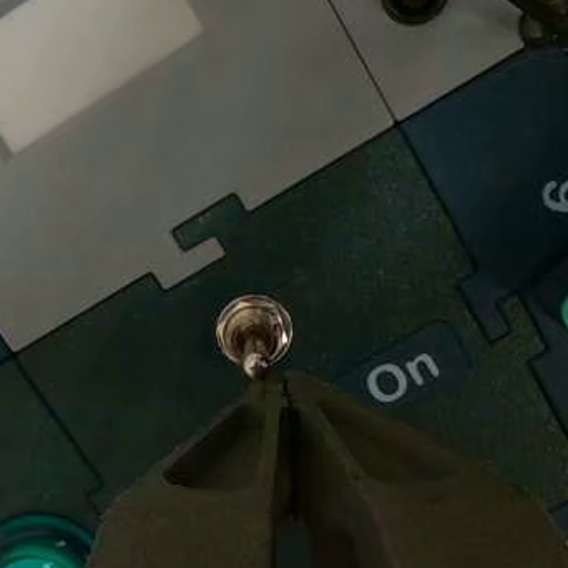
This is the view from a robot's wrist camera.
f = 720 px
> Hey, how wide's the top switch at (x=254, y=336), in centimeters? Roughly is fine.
2 cm
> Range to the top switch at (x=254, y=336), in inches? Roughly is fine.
6 in
